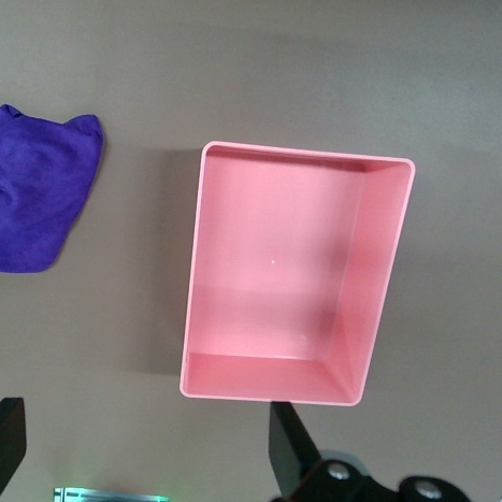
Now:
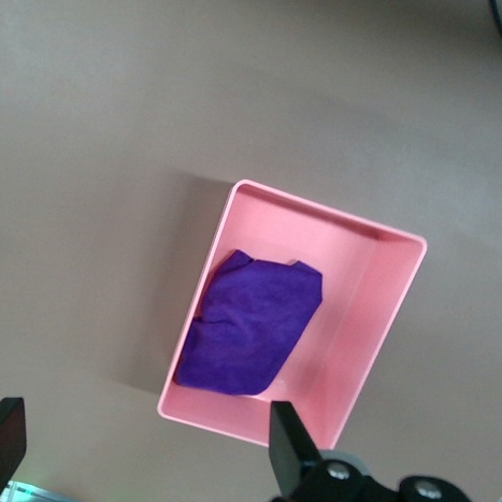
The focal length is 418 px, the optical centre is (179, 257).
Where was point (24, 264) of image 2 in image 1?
[17, 278]
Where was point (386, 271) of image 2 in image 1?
[379, 201]
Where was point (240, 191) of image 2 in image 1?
[211, 155]
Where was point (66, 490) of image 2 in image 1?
[113, 485]
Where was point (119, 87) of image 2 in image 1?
[66, 77]
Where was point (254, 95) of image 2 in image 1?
[204, 51]
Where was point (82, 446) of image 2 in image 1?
[119, 441]
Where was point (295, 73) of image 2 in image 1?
[241, 18]
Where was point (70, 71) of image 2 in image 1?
[12, 72]
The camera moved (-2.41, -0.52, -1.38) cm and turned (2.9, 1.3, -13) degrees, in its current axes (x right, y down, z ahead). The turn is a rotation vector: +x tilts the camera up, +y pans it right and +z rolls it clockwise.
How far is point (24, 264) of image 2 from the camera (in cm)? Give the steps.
In image 1: (17, 278)
Lens distortion: small
Corrected for the turn = (17, 278) rotated by (-2.9, -1.3, 13) degrees = (3, 261)
Shift in x = 3 − 24 = -21 px
Pixels from centre = 3 − 179 = -176 px
Depth = (focal length × move right − pixels from centre × move ahead) / shift = (418 × (-2.41) − (-176) × (-1.38)) / (-21) = (-1007.38 − 242.88) / (-21) = -1250.26 / (-21) = 59.5 cm
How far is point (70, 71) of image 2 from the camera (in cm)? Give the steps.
In image 1: (12, 72)
Lens distortion: small
Corrected for the turn = (12, 72) rotated by (-2.9, -1.3, 13) degrees = (48, 62)
Shift in x = 48 − 70 = -22 px
Pixels from centre = 48 − 179 = -131 px
Depth = (focal length × move right − pixels from centre × move ahead) / shift = (418 × (-2.41) − (-131) × (-1.38)) / (-22) = (-1007.38 − 180.78) / (-22) = -1188.16 / (-22) = 54.0 cm
